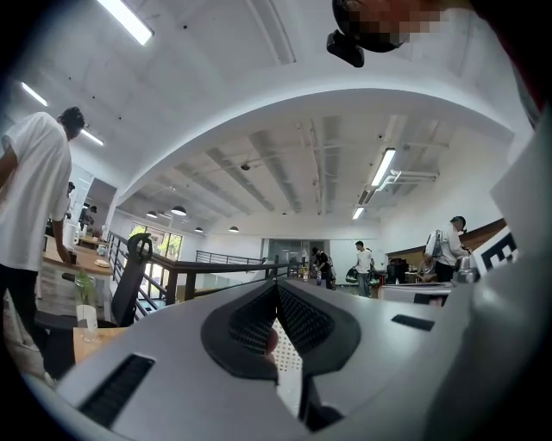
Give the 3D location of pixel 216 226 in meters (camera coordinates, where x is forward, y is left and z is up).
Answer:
(7.246, 3.371, -0.571)

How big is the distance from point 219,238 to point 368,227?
25.629 ft

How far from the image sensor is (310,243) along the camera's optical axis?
6.270m

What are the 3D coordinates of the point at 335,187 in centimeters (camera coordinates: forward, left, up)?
(415.1, -206.6, 102.5)

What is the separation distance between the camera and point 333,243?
578.4cm

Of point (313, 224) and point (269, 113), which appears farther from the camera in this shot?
point (313, 224)

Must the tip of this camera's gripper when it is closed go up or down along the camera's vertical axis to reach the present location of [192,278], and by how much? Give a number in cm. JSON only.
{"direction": "down", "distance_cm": 40.1}

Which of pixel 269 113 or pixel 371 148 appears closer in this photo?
pixel 269 113

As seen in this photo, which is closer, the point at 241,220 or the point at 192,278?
the point at 192,278

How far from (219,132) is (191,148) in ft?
1.473

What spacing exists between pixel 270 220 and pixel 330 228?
313.5 cm

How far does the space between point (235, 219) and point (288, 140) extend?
5698mm

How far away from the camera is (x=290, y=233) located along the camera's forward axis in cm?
650.3

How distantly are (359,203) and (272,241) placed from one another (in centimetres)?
456.2

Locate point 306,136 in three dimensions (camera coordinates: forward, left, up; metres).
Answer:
(2.381, -0.658, 1.661)

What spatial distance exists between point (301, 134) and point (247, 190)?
10.562 ft

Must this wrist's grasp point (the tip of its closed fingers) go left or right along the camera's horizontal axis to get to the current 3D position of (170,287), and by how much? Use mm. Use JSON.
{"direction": "left", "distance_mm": 692}

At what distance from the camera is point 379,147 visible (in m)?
2.239

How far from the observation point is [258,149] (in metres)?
2.907

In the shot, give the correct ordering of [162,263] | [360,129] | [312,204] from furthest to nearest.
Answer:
[312,204], [360,129], [162,263]

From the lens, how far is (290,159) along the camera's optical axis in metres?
3.349

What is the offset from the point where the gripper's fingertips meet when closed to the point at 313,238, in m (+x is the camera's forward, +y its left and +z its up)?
(6.002, -1.880, -0.963)

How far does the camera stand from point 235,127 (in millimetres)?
988

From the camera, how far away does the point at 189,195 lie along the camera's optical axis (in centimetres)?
520.9

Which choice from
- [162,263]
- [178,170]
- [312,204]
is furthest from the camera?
[312,204]

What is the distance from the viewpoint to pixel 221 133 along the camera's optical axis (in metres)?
1.048

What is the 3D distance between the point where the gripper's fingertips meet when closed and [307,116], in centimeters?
114.5
